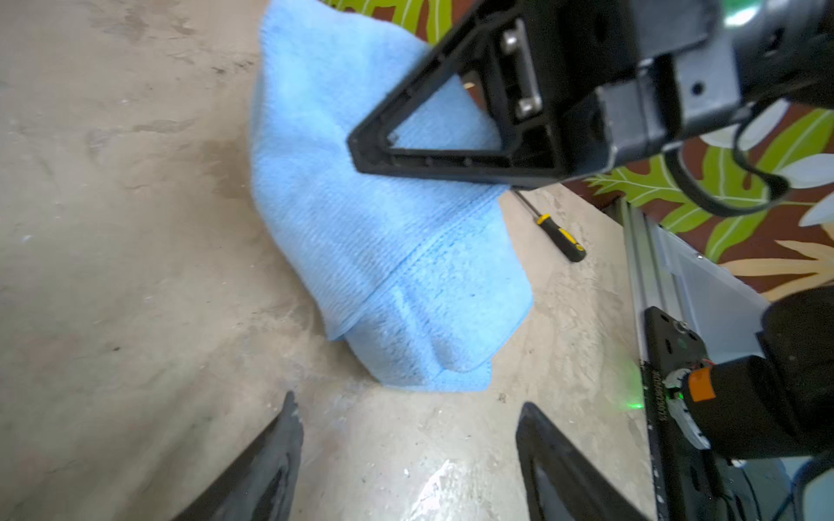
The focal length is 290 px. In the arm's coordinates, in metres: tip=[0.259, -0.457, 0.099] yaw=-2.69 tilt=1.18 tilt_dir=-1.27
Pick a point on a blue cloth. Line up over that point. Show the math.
Blue cloth: pixel (398, 250)
Where the gripper would land: (360, 455)
Gap right in the picture: about -0.012 m (as if seen from straight overhead; perspective puts the point's pixel right of the landing spot)
Gap up in the picture: about 0.053 m
Picture right, in the arm's axes = (cos(yaw), sin(yaw)) = (cos(-2.69), sin(-2.69)) = (-0.900, -0.436)
Picture up, in the arm's axes = (-sin(yaw), cos(yaw)) = (0.436, -0.900)
Move = gap right * picture right + gap up * picture up = -0.012 * (-0.900, -0.436) + 0.053 * (0.436, -0.900) = (0.034, -0.042) m
New position = tip + move = (0.259, -0.457) + (0.034, -0.042) = (0.293, -0.499) m
Distance to move = sqrt(0.034^2 + (-0.042)^2) = 0.054 m
Lined up before the move (within 0.02 m)? 0.054 >= 0.02, so no
